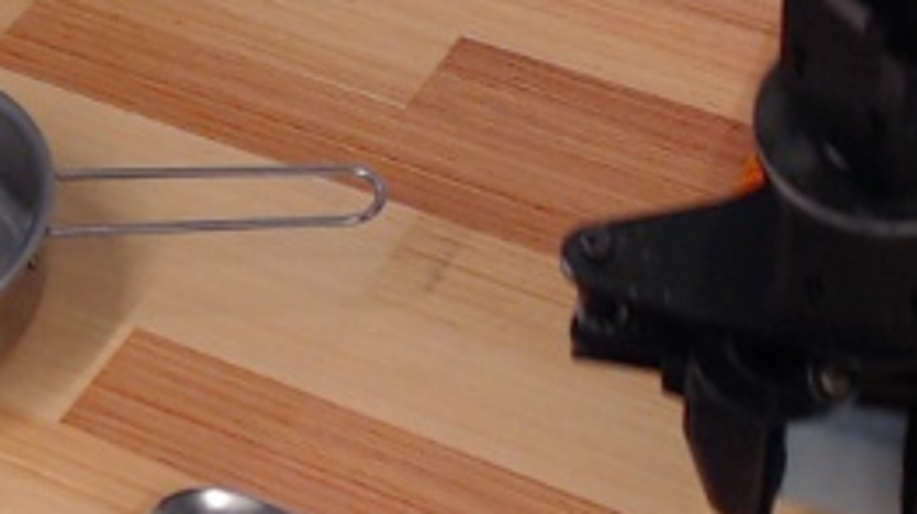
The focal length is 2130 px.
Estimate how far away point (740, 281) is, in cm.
35.2
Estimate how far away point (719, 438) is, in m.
0.37
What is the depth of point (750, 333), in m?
0.36
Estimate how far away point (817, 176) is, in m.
0.31
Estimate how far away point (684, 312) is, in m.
0.35
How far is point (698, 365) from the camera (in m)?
0.36
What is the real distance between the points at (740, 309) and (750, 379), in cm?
1.8
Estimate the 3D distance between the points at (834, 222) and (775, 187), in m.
0.01
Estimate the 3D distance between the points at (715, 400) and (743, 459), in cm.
2.0
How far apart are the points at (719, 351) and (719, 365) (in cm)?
0.3
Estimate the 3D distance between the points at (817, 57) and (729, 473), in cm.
10.8
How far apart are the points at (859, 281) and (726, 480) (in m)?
0.07
